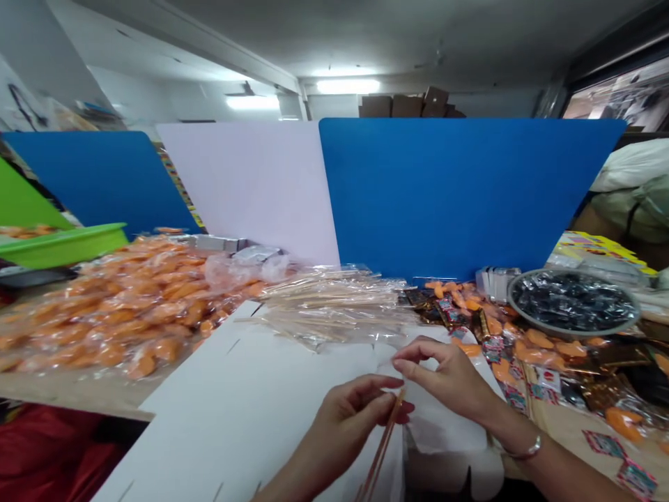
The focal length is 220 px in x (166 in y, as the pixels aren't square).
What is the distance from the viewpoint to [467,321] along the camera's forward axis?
0.49 m

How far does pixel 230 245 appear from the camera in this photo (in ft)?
2.66

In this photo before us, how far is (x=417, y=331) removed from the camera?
489mm

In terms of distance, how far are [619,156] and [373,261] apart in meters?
1.45

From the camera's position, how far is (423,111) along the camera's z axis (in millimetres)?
3033

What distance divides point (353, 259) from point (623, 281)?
0.89m

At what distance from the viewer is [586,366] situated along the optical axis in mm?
340

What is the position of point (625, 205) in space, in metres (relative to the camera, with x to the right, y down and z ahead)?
(1.431, -0.302, 0.758)

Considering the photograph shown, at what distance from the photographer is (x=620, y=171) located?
0.73 metres

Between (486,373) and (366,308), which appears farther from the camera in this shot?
(366,308)

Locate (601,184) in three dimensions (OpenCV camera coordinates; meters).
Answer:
(1.399, -0.478, 0.841)

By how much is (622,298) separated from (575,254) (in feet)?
1.68

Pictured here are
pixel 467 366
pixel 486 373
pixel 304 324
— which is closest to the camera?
pixel 467 366

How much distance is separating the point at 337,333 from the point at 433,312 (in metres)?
0.26

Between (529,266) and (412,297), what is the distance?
14.24 inches

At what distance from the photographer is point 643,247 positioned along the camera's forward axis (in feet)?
2.69

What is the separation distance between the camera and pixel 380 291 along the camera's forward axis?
0.59m

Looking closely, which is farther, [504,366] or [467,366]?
[504,366]

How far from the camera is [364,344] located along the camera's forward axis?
470 mm

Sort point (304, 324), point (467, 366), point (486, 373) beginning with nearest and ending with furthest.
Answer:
point (467, 366) → point (486, 373) → point (304, 324)

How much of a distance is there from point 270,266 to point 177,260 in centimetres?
28.4

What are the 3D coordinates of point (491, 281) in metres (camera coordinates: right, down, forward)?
(0.406, 0.108, 0.494)
